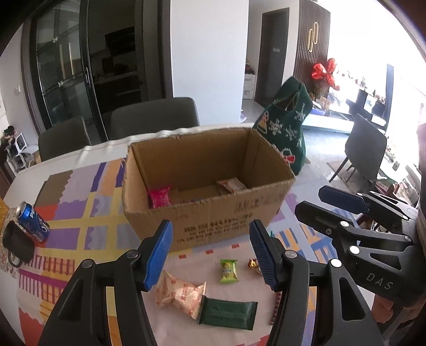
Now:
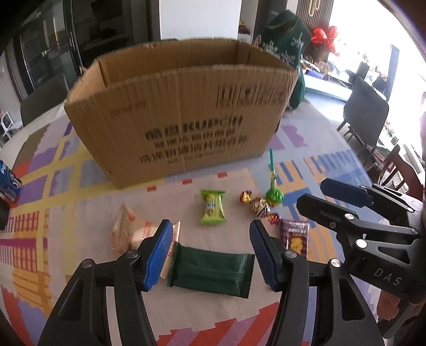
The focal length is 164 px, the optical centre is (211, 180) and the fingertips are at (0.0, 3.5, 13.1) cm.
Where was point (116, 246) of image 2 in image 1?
[160, 299]
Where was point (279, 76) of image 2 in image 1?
[280, 186]
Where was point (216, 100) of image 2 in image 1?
[234, 209]
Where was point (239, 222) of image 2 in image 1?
[247, 280]
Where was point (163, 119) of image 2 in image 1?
[198, 221]
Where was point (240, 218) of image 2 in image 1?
[248, 278]
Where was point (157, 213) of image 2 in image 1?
[187, 274]
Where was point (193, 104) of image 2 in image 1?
[219, 213]
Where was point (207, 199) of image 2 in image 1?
[225, 266]
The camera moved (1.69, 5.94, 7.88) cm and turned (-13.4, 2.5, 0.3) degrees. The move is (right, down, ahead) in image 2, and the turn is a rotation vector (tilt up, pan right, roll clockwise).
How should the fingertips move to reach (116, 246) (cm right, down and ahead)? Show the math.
In image 1: (160, 299)
Lens distortion: too large to triangulate
Estimated depth ≈ 14.5 cm
Right of the camera ≈ -10.2 cm
Down from the camera ≈ 7.0 cm
From the fingertips = (right, down, depth) − fingertips = (-10.2, 7.0, 14.5) − (0.0, 3.5, 13.1) = (-10.2, 3.5, 1.4) cm
Between the fingers? no
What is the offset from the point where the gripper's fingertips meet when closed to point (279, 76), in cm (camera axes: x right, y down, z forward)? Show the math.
In image 1: (280, 186)
Lens distortion: too large to triangulate
Estimated depth ≈ 12.3 cm
Right of the camera ≈ 6.5 cm
Down from the camera ≈ -10.0 cm
From the fingertips = (right, down, depth) − fingertips = (6.5, -10.0, 12.3) − (0.0, 3.5, 13.1) = (6.5, -13.5, -0.8) cm
Between the fingers? no
